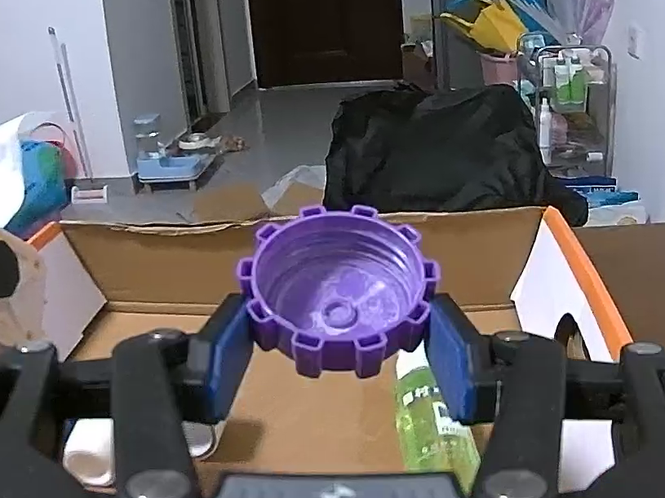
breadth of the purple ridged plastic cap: 4.5 cm
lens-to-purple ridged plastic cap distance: 15.7 cm
